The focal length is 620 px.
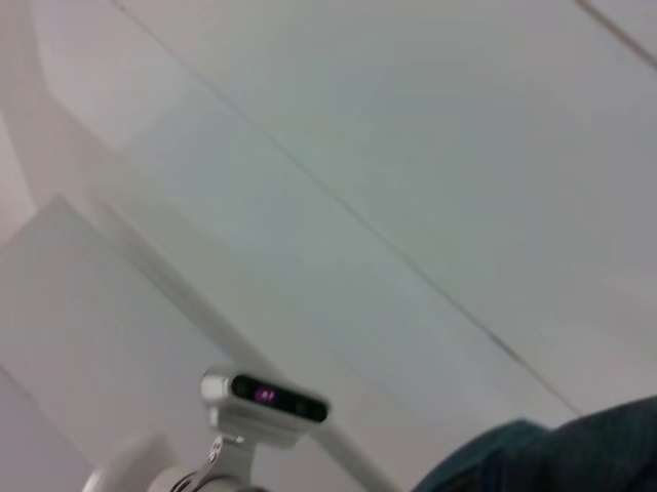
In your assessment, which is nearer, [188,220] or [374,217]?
[374,217]

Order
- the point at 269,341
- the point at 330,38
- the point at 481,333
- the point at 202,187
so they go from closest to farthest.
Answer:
the point at 330,38, the point at 481,333, the point at 202,187, the point at 269,341

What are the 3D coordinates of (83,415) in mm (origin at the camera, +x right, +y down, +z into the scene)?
(-560, 373, 1395)

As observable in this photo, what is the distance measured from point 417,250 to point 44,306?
1.06m

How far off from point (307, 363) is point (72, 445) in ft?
1.94

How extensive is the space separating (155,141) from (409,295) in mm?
486

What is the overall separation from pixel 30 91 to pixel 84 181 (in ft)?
0.75

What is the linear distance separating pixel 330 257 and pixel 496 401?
302mm

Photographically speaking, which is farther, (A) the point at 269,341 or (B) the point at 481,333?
(A) the point at 269,341

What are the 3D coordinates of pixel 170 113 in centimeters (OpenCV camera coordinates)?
(-23.7, -19.5, 89.7)

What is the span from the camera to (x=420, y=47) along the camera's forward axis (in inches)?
21.00

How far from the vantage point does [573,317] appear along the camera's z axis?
25.63 inches

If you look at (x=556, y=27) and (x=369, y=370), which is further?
(x=369, y=370)

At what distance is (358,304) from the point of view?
36.00 inches

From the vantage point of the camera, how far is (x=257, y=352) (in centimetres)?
135.8

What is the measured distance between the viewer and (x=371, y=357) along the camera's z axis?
100.7cm

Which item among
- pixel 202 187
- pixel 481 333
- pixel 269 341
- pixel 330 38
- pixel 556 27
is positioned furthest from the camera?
pixel 269 341

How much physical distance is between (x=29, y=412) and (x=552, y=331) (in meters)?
1.19

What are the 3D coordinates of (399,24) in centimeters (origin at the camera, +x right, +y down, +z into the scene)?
(5.4, -19.1, 53.1)

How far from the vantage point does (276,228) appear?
91.8 centimetres

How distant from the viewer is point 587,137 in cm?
49.8

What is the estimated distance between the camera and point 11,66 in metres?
1.18

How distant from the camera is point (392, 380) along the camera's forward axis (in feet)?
3.32
